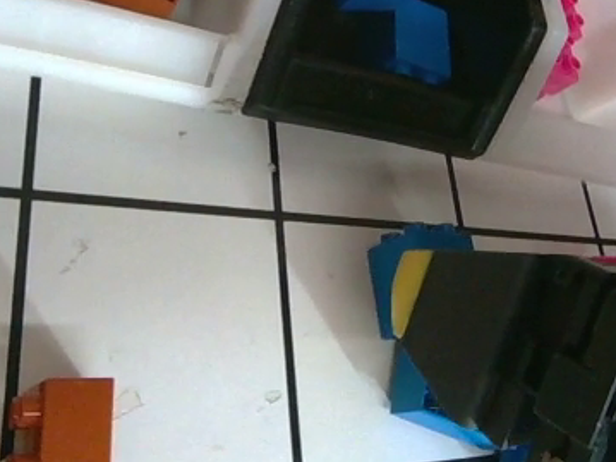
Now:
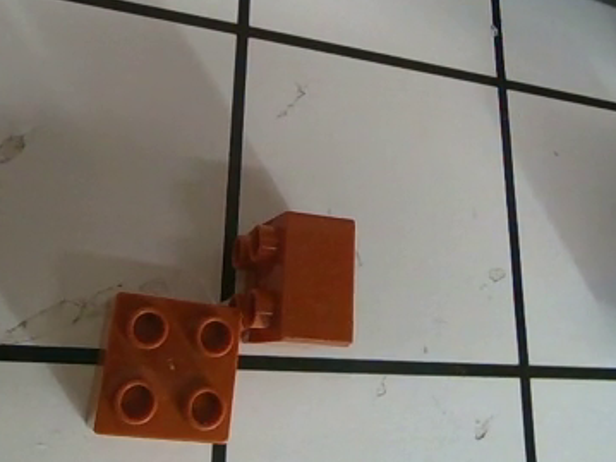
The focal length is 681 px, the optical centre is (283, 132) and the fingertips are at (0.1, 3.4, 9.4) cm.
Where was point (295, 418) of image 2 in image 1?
out of view
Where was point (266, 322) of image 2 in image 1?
out of view
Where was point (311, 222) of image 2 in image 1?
[70, 386]
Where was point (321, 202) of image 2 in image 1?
[101, 351]
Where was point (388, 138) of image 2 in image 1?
[169, 280]
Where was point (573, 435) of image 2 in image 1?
out of view
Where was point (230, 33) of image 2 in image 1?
[15, 198]
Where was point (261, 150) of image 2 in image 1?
[43, 307]
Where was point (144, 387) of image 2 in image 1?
out of view
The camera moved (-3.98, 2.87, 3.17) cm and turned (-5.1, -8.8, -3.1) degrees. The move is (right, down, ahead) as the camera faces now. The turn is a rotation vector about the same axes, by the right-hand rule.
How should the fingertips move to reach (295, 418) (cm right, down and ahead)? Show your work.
Same point in image 1: out of view, so can't triangulate
Depth ≈ 18.6 cm
Right of the camera = (x − centre x) × depth / focal length = (295 − 283) × 18.6 / 681 = 0.3 cm
Down from the camera = (y − centre y) × depth / focal length = (418 − 132) × 18.6 / 681 = 7.8 cm
Offset = (right, down, depth) − fingertips = (0.3, 7.8, 18.6) − (0.1, 3.4, 9.4) = (0.2, 4.4, 9.2) cm
If I closed now, would that point be between the fingertips? no
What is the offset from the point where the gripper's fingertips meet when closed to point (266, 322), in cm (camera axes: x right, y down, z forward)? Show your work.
Same point in image 1: out of view, so can't triangulate
Depth ≈ 16.4 cm
Right of the camera = (x − centre x) × depth / focal length = (266 − 283) × 16.4 / 681 = -0.4 cm
Down from the camera = (y − centre y) × depth / focal length = (322 − 132) × 16.4 / 681 = 4.6 cm
Offset = (right, down, depth) − fingertips = (-0.4, 4.6, 16.4) − (0.1, 3.4, 9.4) = (-0.5, 1.2, 7.0) cm
If I closed now, would that point be between the fingertips? no
